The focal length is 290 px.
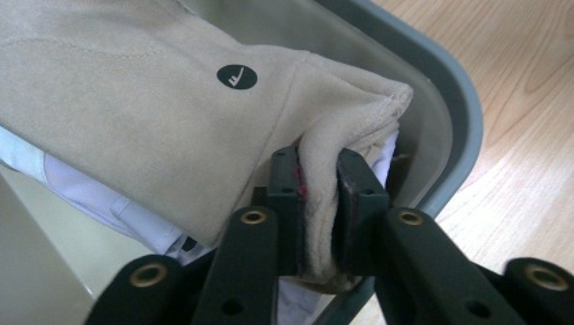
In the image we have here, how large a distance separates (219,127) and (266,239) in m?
0.060

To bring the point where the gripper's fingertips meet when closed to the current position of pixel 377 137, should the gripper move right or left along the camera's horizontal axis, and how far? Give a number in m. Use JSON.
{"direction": "right", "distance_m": 0.024}

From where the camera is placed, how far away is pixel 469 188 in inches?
6.94

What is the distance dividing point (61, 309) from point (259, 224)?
16.5 cm

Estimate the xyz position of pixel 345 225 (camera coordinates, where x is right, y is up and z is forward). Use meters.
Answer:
(0.016, -0.017, 0.078)

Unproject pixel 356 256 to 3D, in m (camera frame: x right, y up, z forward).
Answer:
(0.018, -0.025, 0.077)

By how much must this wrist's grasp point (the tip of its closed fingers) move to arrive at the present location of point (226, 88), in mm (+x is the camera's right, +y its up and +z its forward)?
(-35, 39, 11)

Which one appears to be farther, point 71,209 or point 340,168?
point 71,209

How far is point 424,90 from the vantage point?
0.115 metres

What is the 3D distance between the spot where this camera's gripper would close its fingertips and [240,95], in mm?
47

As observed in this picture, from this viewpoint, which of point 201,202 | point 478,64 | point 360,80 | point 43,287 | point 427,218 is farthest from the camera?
point 478,64

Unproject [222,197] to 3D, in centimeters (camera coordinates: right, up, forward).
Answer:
(-2.1, -1.1, 9.8)

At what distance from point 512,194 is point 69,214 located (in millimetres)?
270

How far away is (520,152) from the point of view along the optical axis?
0.182 m

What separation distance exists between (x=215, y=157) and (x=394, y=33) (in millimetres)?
82

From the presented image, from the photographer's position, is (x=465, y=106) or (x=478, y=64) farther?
(x=478, y=64)

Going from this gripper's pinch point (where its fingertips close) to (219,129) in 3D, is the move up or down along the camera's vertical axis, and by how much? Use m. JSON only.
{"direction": "up", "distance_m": 0.020}

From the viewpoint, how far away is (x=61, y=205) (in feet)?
0.600

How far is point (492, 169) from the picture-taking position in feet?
0.589

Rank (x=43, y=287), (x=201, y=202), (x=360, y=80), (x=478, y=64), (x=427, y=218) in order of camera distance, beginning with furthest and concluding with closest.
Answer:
1. (x=478, y=64)
2. (x=43, y=287)
3. (x=360, y=80)
4. (x=201, y=202)
5. (x=427, y=218)

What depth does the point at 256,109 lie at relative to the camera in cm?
11.8

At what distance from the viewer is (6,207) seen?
0.181m

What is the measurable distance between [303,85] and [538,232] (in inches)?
6.29

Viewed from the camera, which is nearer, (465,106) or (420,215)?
(420,215)

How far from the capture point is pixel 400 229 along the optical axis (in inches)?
2.58

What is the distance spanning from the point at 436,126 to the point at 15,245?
0.234m

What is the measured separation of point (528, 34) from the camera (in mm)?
210
